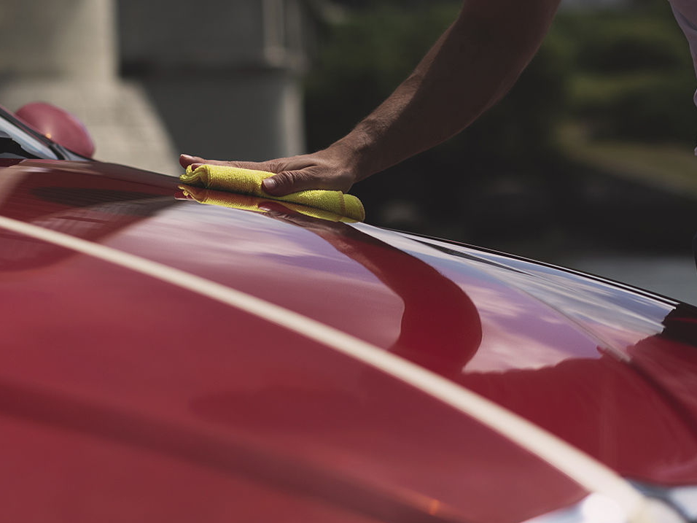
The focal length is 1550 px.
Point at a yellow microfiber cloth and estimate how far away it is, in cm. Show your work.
Location: (254, 189)
Opposite edges: (184, 170), (365, 211)
Span in pixels = √((365 - 184)² + (211 - 170)²) = 186 px
Actual span ≈ 27.9 cm
Distance = focal length · actual span / span in pixels = 1550 · 27.9 / 186 = 232.5 cm
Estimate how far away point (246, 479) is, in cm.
138.6
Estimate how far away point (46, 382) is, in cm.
145.7
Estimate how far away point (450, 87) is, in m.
2.64
